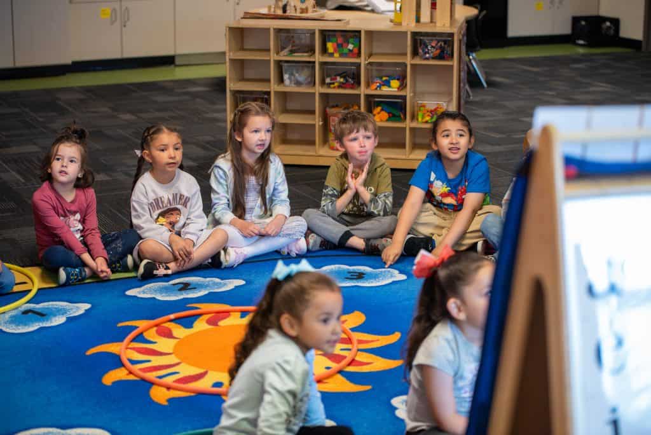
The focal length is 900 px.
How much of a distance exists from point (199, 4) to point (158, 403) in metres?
7.43

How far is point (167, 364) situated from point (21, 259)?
131cm

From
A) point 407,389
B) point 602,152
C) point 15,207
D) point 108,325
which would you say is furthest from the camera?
point 15,207

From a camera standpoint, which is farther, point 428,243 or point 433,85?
point 433,85

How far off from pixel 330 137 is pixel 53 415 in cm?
332

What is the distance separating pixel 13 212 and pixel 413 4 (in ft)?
8.24

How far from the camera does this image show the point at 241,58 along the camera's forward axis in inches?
214

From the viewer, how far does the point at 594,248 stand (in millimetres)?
1245

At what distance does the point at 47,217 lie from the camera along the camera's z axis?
141 inches

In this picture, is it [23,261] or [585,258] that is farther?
[23,261]

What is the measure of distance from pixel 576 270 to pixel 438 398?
87 centimetres

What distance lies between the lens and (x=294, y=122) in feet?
18.0

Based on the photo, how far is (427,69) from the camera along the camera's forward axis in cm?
544

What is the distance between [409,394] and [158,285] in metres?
1.69

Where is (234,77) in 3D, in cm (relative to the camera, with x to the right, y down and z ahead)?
(-56, -86, 554)

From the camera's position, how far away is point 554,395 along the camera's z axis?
1220 millimetres

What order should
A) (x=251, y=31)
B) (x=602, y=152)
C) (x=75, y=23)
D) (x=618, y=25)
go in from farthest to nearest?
(x=618, y=25) > (x=75, y=23) > (x=251, y=31) > (x=602, y=152)

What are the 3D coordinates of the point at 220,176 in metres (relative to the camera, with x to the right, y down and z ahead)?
(-0.46, -0.18, 3.95)

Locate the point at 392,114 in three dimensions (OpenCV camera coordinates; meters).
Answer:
(0.40, -0.62, 5.44)

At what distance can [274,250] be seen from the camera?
13.3 feet

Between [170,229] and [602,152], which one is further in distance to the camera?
[170,229]

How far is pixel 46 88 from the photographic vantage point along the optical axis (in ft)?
27.0

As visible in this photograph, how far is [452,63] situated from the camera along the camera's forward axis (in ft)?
17.0
